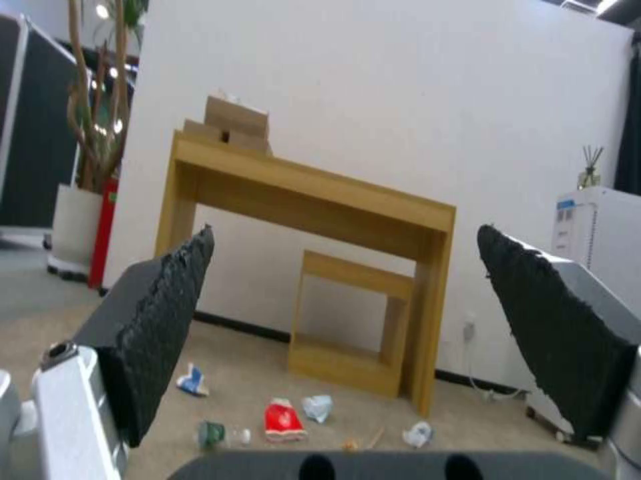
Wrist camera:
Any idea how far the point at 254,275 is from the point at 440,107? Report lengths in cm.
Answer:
approximately 150 centimeters
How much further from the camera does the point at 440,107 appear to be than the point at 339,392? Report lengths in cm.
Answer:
approximately 65 centimeters
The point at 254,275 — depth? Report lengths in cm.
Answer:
approximately 210 centimeters
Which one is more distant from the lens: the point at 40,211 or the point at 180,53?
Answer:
the point at 40,211
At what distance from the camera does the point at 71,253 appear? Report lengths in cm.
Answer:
approximately 218 centimeters
